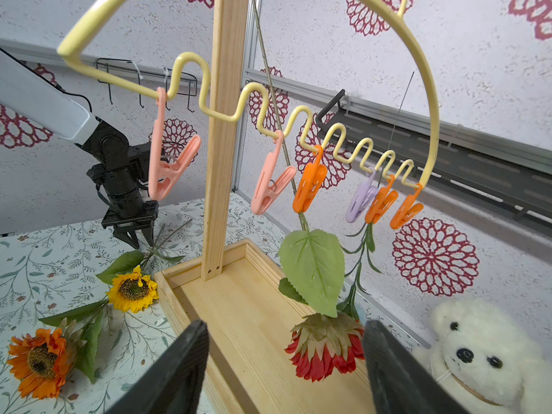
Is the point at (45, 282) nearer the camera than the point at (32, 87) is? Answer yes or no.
no
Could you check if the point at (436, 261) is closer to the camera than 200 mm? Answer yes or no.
no
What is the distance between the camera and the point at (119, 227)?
about 507 mm
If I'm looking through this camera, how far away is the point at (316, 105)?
about 658 mm
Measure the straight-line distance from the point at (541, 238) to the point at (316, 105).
about 547 mm
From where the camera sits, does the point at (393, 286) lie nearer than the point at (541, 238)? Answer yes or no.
no
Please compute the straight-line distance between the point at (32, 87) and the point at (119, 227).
about 270 mm
